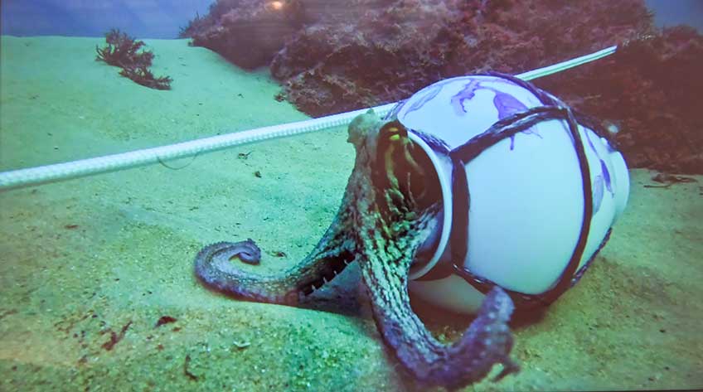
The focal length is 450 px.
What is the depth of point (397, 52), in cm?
69.4
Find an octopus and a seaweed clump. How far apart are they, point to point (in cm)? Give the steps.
Octopus: pixel (381, 259), depth ≈ 32.8 cm
Seaweed clump: pixel (131, 60), depth ≈ 81.7 cm
Difference across the image ≈ 51.3 cm
Depth difference = 81.7 − 32.8 = 48.9 cm
Distance = √(difference across the image² + depth difference²) = √(51.3² + 48.9²) = 70.9 cm
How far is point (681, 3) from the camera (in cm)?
53.1
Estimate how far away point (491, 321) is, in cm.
23.9
